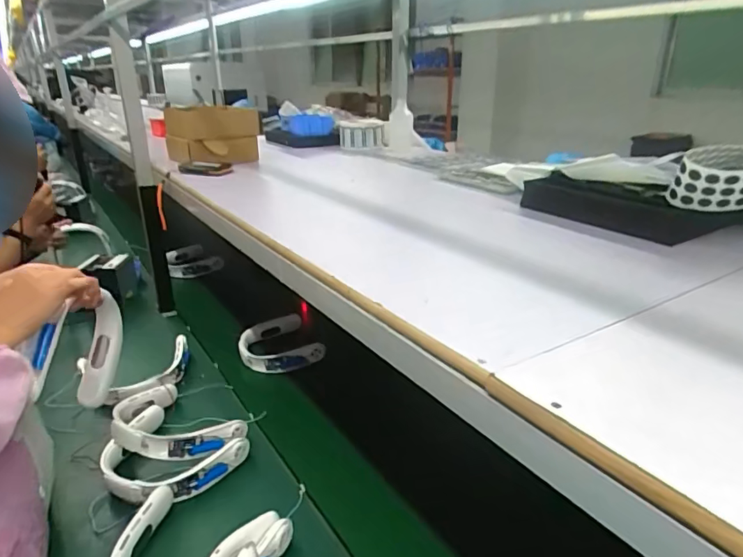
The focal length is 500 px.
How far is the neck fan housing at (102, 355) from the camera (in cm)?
91.1
